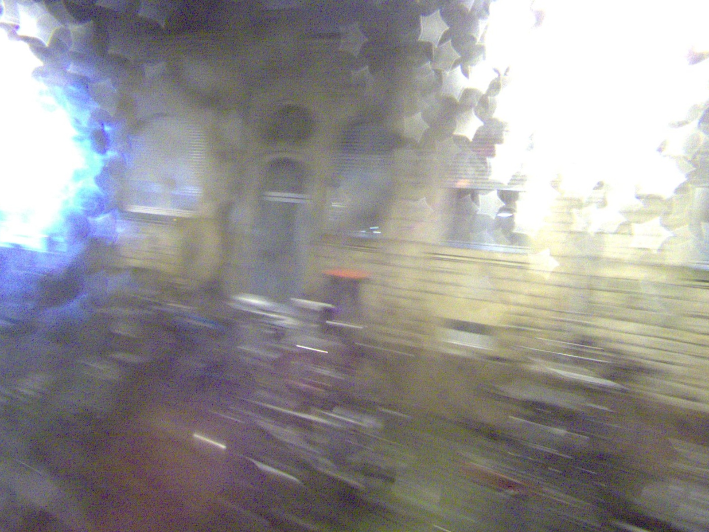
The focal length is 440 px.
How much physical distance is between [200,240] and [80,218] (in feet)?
11.5

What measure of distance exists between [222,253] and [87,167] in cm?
345

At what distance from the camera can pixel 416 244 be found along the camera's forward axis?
7183 millimetres

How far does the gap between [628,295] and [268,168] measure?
21.1 ft

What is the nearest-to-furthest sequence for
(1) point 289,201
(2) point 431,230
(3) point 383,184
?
(2) point 431,230 < (3) point 383,184 < (1) point 289,201

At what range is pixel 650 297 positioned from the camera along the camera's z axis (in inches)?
215

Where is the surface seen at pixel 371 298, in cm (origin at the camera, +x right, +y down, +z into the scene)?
(30, 53, 747)

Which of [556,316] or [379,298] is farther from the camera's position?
[379,298]

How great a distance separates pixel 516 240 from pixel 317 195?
354 centimetres

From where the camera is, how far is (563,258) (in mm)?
6196

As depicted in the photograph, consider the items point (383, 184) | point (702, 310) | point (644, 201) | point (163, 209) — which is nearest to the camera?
point (702, 310)

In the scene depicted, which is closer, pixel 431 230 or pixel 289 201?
pixel 431 230

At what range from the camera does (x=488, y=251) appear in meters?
6.95

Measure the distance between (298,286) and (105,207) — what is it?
12.1 feet

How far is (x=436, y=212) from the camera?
708 centimetres

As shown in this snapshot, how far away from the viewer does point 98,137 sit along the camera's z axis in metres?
5.20

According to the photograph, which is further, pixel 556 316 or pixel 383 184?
pixel 383 184

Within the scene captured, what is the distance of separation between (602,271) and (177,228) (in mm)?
7577

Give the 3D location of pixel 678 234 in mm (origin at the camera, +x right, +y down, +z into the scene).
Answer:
(4040, -375, 5364)

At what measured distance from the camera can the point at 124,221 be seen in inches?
366

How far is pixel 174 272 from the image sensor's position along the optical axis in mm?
8911

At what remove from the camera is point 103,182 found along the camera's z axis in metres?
5.27

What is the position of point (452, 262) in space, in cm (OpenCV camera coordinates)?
(155, -5, 689)
